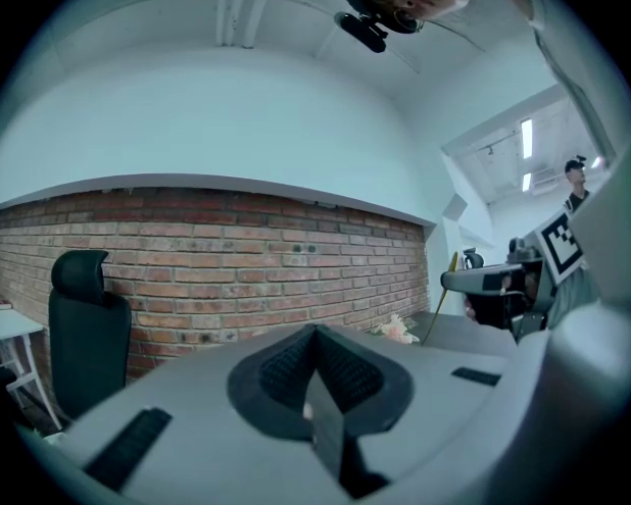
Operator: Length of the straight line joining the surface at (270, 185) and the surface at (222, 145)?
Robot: ~9.7 in.
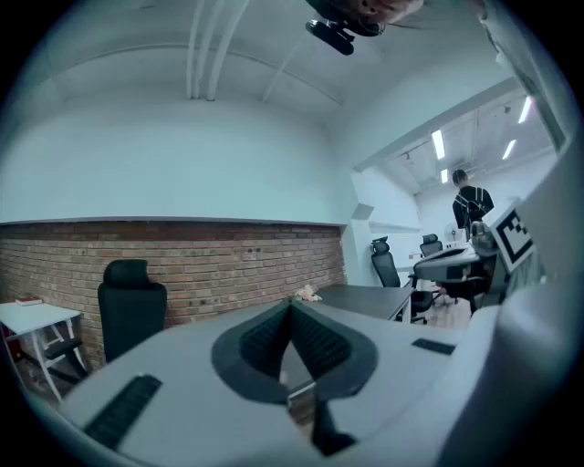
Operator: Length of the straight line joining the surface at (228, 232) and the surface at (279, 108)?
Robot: ~71.2 in.
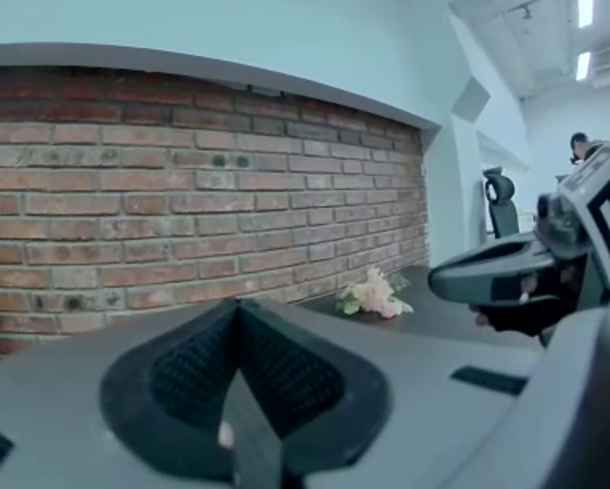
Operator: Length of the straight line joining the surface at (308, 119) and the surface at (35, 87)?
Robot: ~32.2 in.
